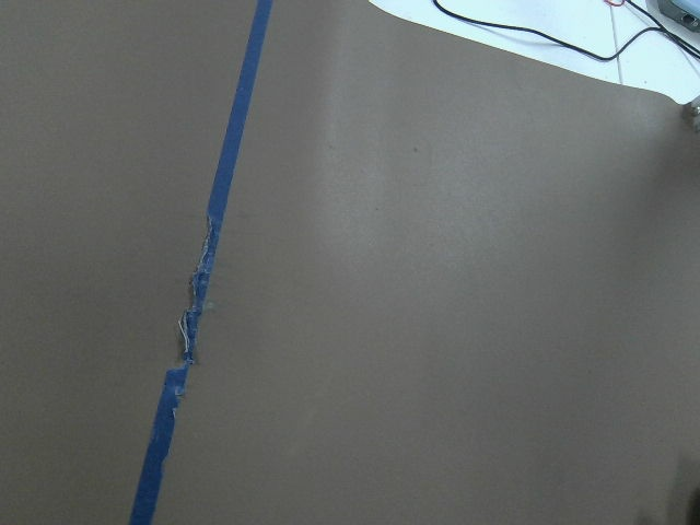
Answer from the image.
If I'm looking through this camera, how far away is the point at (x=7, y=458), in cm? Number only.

23.1

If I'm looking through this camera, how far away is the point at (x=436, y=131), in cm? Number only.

36.3

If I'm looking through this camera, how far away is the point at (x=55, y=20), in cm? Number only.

31.5

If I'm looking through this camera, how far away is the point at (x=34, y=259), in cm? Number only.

26.4

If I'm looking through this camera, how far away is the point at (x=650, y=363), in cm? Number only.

34.2

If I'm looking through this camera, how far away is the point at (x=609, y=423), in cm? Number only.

31.8

